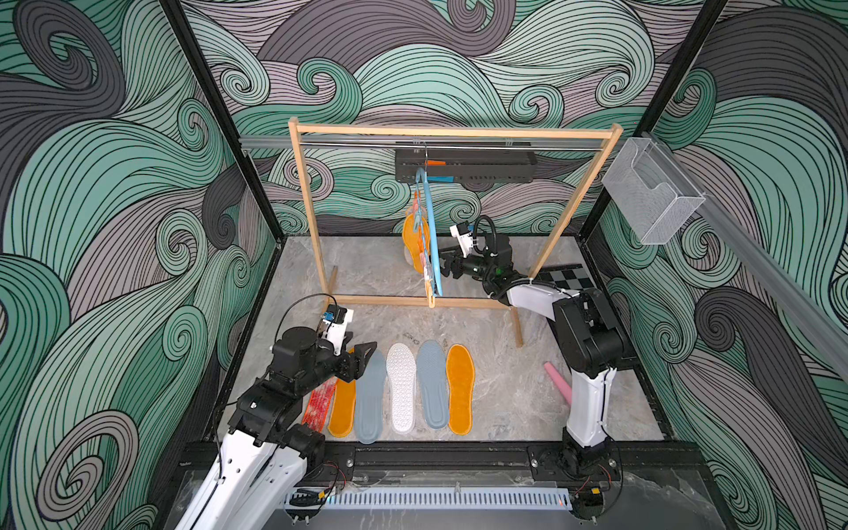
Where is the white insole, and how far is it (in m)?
(401, 367), 0.897 m
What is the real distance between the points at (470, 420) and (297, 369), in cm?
49.7
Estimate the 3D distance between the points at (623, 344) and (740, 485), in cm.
47.9
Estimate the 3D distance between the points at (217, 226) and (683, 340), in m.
1.285
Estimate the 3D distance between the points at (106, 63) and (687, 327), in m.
1.371
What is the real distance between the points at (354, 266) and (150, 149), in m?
0.630
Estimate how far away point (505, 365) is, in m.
0.911
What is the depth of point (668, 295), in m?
0.877
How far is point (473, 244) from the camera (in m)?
0.847
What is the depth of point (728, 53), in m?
0.710
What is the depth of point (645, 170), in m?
0.930
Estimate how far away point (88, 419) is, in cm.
55.4
